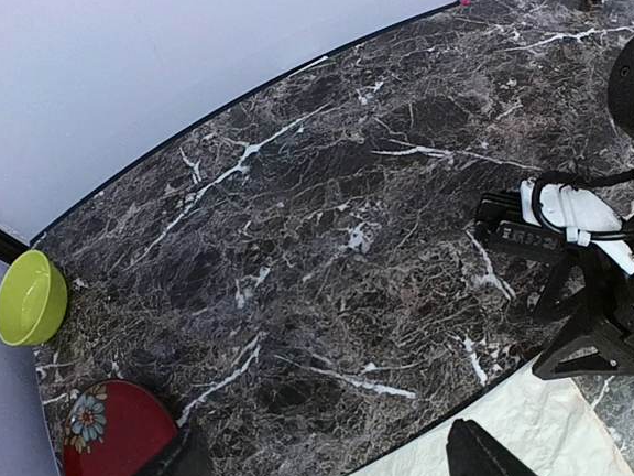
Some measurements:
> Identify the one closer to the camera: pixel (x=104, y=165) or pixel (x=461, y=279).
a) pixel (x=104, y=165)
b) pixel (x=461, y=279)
b
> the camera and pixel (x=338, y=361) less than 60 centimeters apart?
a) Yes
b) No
a
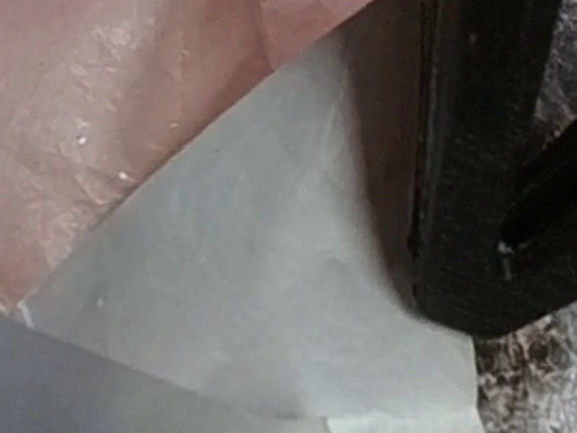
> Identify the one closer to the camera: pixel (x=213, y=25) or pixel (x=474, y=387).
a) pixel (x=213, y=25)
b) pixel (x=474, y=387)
b
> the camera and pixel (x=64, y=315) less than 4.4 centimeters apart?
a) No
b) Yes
a
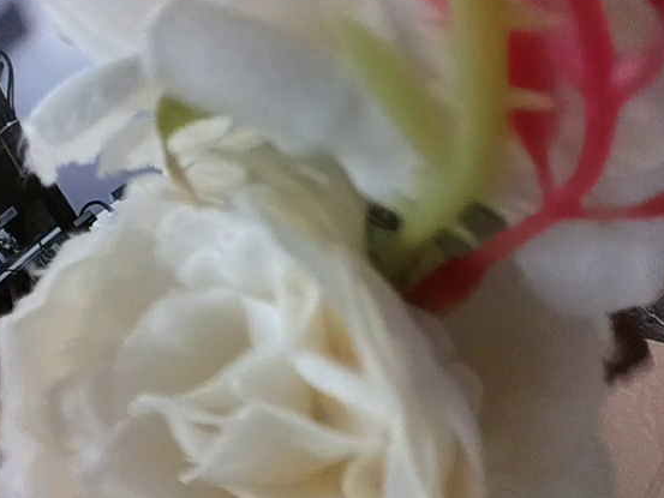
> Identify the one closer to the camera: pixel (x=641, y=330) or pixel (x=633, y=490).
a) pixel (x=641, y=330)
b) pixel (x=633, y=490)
b
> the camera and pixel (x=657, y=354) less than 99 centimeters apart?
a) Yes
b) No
a
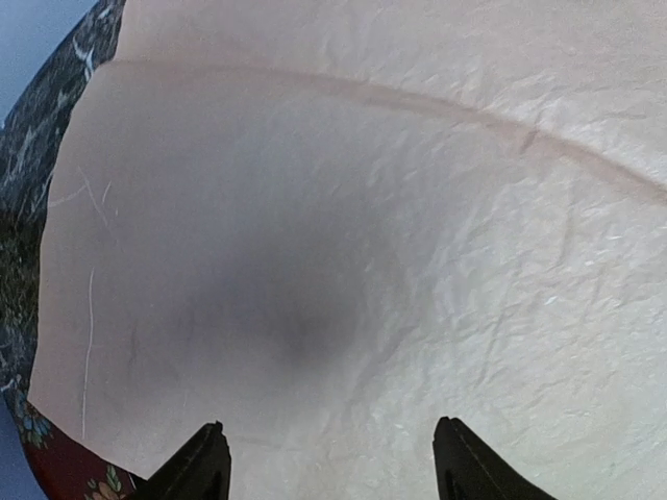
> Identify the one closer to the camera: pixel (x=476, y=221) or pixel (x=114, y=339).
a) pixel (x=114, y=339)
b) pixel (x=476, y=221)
b
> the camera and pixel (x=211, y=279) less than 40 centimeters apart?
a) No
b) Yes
b
